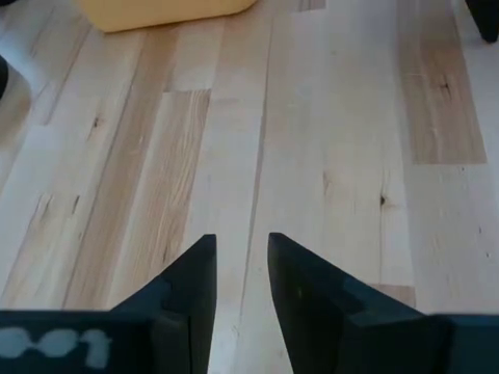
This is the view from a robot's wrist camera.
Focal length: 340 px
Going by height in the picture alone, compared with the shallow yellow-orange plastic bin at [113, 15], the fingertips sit lower.
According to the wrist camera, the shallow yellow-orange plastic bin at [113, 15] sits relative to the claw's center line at 10.5cm up.
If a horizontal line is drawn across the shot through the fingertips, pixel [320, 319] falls below it.
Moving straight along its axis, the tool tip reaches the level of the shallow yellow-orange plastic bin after 26.5cm.
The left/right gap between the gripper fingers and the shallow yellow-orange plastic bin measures 10.9cm left.
